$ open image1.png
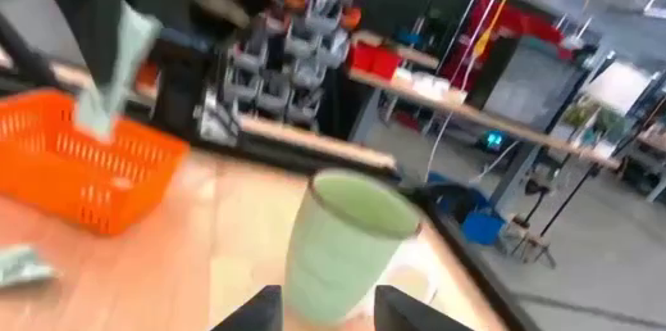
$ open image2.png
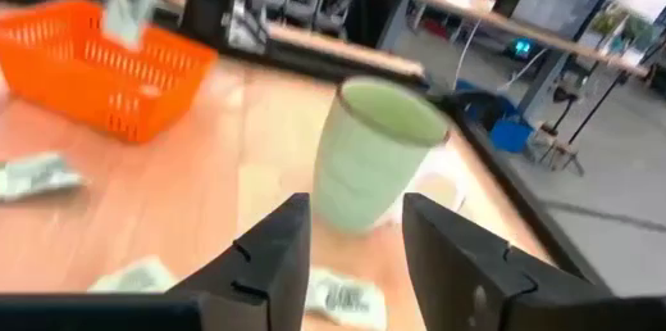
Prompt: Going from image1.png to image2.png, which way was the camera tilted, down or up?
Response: Down

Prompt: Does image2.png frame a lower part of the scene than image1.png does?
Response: Yes

